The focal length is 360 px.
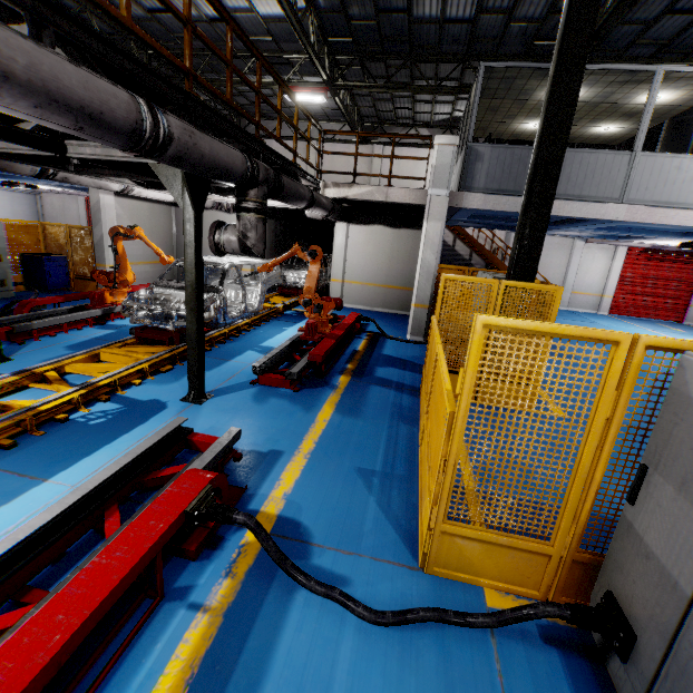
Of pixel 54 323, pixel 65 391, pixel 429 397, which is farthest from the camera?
pixel 54 323

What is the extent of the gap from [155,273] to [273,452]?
12959 millimetres

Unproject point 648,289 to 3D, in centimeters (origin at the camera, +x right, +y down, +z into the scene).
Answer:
(1681, -320, 1962)

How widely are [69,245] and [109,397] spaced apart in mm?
9794

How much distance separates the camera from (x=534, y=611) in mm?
2451

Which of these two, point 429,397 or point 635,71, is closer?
point 429,397

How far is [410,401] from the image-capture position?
6363mm

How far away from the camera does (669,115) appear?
10434 mm

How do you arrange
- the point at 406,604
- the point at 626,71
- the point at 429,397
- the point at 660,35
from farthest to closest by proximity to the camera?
the point at 660,35 > the point at 626,71 > the point at 429,397 > the point at 406,604

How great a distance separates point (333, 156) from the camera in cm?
2091

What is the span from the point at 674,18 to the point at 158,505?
51.8 feet

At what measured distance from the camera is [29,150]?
5.10 metres

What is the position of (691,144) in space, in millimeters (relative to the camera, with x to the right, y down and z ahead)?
(9372, -5499, 9544)

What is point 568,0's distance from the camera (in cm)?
549

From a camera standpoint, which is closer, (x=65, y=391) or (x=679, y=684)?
(x=679, y=684)

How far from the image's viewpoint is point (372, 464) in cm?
447

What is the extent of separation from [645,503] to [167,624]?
10.8ft

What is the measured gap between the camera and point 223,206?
12807mm

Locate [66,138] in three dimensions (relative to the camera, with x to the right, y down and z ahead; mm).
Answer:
(-3937, -2923, 5021)

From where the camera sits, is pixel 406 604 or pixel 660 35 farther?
pixel 660 35

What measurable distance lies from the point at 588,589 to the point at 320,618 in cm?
211

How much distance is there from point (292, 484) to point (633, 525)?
300 cm

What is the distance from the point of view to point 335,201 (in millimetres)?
11302
